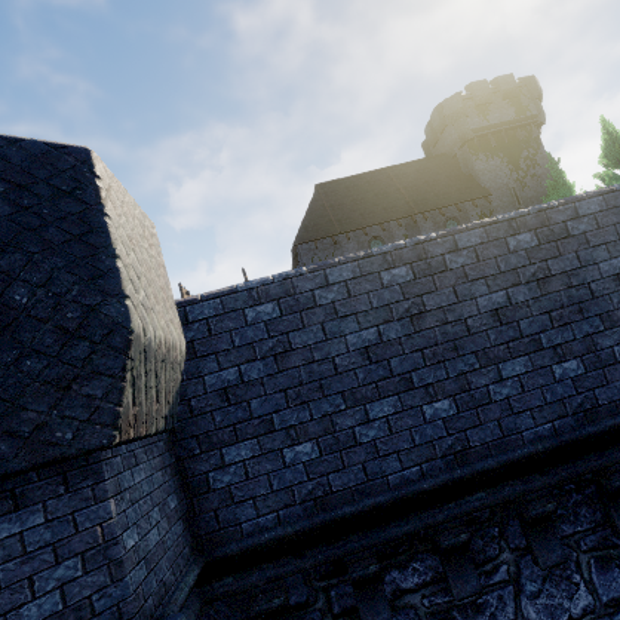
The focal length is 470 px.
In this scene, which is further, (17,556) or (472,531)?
(472,531)

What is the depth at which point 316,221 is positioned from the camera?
3550 centimetres

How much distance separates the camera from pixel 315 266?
5.16 metres

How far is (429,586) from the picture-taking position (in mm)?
5067

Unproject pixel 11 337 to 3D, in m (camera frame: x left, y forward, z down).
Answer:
(1.67, 2.76, 0.16)

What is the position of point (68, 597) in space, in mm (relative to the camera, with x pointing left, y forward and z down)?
(1371, 2760, 1643)

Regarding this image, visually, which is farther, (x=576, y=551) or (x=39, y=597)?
(x=576, y=551)

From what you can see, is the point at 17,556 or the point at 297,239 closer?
the point at 17,556

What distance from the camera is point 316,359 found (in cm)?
497

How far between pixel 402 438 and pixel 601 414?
2.19m

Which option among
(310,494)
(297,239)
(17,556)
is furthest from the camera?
(297,239)

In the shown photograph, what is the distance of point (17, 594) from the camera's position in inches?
103

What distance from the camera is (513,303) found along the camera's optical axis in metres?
5.14

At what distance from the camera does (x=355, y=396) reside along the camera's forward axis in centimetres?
491

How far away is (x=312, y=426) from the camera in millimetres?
4845

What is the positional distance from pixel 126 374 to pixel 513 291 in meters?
4.13

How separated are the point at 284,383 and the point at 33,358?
2.57 meters

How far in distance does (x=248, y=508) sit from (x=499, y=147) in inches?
1506

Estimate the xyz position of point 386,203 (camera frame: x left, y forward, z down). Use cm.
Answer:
(-588, 3595, -805)

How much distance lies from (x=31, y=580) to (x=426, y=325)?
3908 mm

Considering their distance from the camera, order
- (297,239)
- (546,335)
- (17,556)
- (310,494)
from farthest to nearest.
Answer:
1. (297,239)
2. (546,335)
3. (310,494)
4. (17,556)

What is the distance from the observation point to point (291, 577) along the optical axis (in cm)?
505

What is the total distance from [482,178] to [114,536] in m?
37.9
